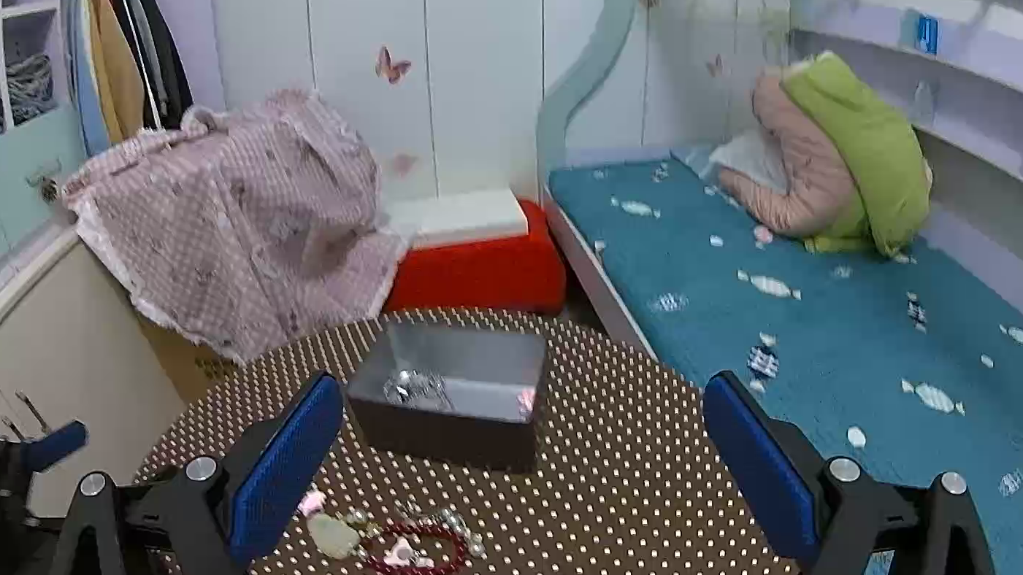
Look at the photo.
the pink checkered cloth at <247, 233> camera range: 80.0 centimetres
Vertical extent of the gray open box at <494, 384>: 6.8 centimetres
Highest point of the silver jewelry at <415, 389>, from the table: 6.8 centimetres
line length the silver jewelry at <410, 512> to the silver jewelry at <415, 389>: 9.7 centimetres
